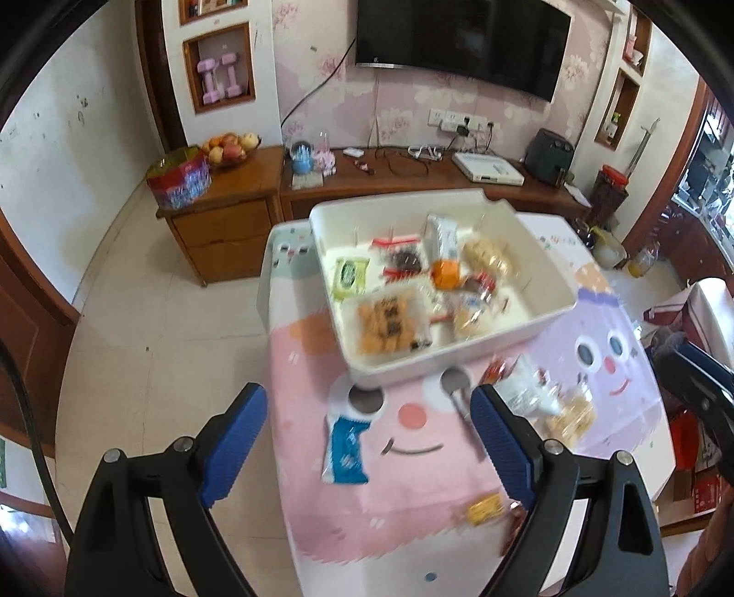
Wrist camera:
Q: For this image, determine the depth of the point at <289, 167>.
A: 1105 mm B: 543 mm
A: A: 1105 mm
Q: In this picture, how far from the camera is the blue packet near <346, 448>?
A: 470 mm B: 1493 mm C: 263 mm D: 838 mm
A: C: 263 mm
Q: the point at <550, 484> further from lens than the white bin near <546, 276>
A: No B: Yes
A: A: No
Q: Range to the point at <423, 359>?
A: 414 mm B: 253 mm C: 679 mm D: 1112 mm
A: B: 253 mm
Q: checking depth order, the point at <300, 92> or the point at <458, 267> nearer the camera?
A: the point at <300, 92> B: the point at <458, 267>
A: B: the point at <458, 267>
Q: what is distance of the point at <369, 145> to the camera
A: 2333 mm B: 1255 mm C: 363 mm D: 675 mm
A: B: 1255 mm
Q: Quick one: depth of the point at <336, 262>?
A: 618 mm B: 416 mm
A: B: 416 mm
